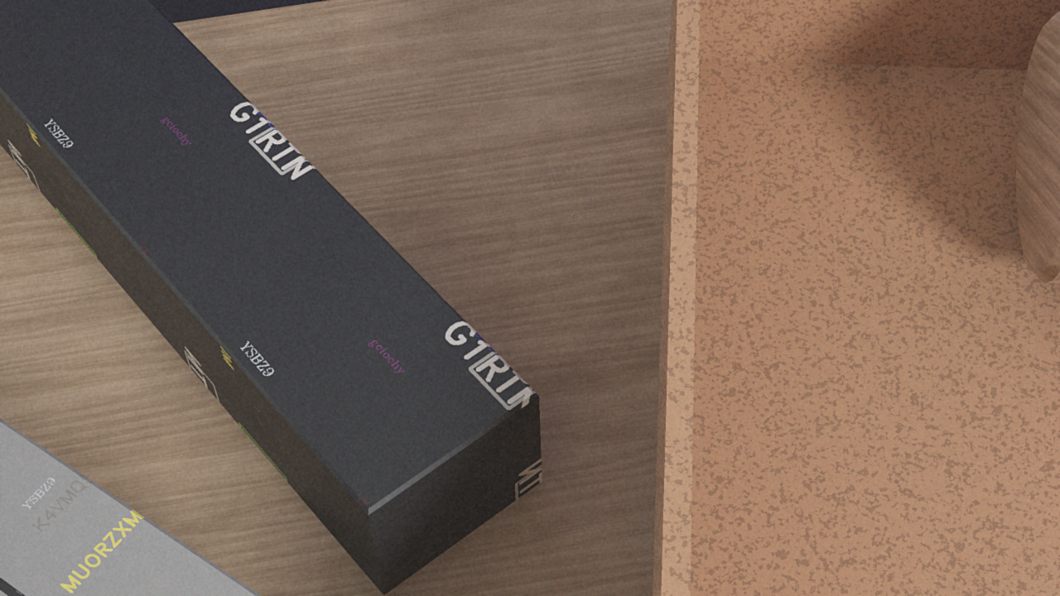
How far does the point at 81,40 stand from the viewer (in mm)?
433

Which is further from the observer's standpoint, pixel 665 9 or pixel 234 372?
pixel 665 9

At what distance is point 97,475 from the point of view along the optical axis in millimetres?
404

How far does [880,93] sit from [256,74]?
165 mm

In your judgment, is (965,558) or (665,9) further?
(665,9)

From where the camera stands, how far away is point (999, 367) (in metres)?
0.41

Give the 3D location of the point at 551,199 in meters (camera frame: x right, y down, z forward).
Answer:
(0.006, -0.025, 0.448)

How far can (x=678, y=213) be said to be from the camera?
34.8 cm

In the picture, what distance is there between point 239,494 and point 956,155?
0.646 feet

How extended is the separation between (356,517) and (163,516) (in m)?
0.06

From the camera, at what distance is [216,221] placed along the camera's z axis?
39.9 cm

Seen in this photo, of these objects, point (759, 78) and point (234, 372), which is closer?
point (234, 372)

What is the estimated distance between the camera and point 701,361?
41.5 centimetres

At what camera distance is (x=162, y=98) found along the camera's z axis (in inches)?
16.58

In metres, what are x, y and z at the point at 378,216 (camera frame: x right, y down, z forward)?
(-0.038, -0.020, 0.446)

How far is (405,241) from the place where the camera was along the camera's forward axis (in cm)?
44.1

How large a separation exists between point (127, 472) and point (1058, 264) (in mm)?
213

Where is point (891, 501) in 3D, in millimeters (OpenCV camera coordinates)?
(79, 45, 392)

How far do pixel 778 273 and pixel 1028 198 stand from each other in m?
0.06

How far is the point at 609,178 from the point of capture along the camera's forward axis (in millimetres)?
452

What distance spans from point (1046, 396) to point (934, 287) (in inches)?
1.49
